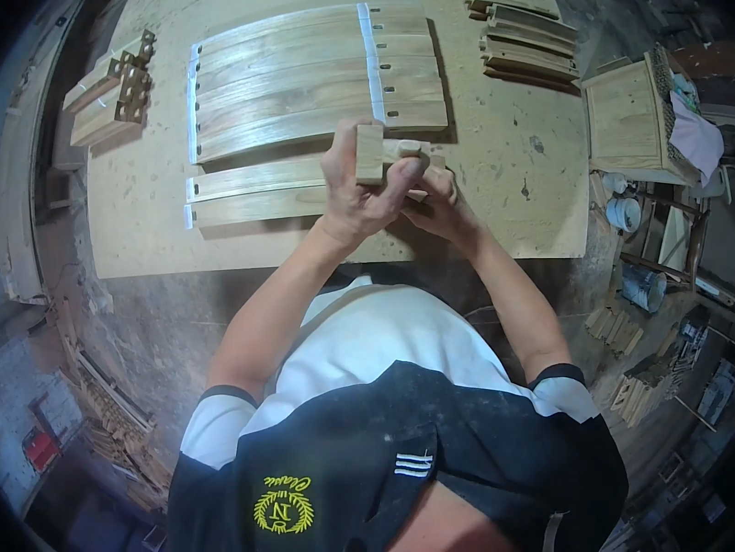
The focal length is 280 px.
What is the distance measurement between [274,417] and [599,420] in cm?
34.8

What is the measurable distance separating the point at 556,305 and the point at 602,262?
0.44 meters

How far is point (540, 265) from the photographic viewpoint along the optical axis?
4.060 feet

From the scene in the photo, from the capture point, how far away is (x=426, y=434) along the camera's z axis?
0.20 metres

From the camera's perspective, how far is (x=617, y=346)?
1.31m

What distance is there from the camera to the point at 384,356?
274 mm

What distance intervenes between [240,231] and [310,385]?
35.0 centimetres

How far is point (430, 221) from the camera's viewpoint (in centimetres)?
33.9

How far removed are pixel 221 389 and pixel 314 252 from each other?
195 mm

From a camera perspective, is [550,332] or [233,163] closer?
[550,332]

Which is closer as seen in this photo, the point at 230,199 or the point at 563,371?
the point at 563,371

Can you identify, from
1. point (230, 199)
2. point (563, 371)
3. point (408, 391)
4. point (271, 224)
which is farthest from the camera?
point (271, 224)

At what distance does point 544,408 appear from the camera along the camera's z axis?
0.23 meters

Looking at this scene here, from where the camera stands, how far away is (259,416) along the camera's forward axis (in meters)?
0.22

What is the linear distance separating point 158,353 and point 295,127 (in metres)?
1.89

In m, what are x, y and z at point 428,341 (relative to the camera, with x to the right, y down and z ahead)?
(0.064, 0.068, 0.287)

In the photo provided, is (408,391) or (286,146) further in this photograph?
(286,146)

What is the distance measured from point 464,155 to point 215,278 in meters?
1.31

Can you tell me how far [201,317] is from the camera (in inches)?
55.65

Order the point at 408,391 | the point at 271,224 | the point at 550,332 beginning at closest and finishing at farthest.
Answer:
the point at 408,391 → the point at 550,332 → the point at 271,224

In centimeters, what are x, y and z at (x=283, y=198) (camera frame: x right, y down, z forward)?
(-13.5, -12.4, 42.8)

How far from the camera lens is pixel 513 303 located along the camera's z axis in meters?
0.35

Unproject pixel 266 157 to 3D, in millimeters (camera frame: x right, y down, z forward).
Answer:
(-177, -206, 440)
